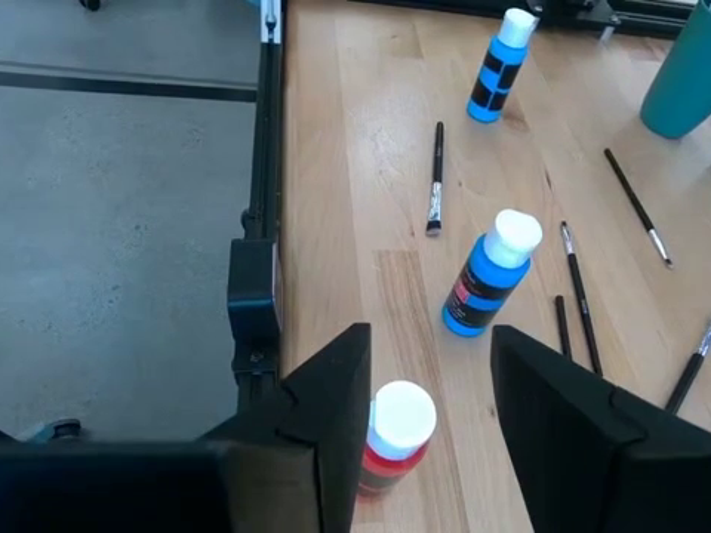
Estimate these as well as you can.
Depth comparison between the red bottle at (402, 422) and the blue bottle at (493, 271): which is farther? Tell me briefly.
The blue bottle, it's more distant.
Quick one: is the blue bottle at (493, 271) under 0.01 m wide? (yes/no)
no
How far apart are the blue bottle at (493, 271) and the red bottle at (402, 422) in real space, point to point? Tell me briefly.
Best guess: 0.117 m.
